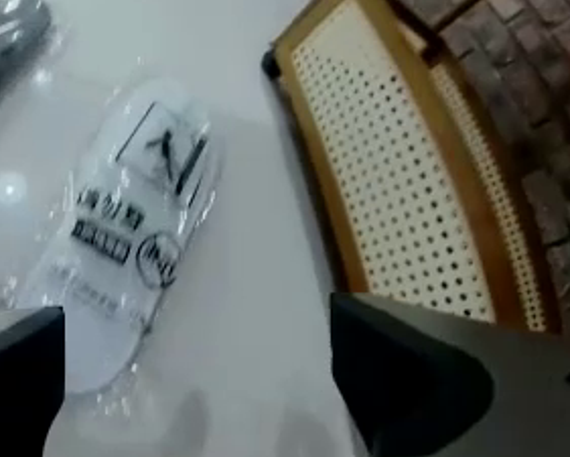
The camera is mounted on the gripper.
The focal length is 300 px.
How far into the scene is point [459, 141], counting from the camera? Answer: 0.235 m
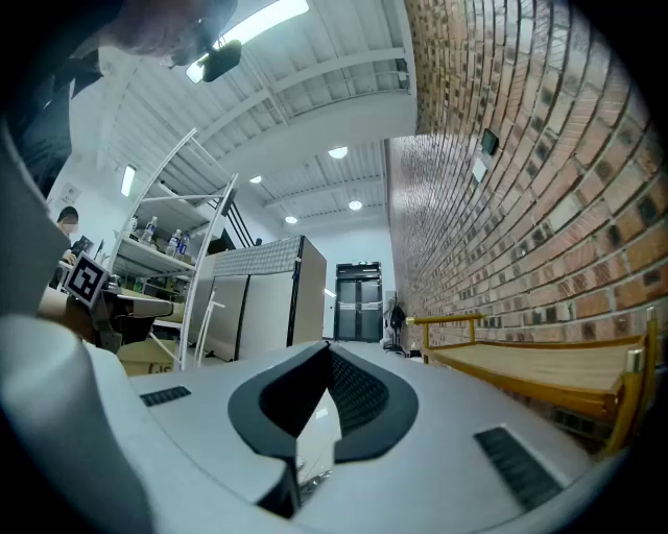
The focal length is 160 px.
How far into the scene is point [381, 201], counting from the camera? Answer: 6.346 m
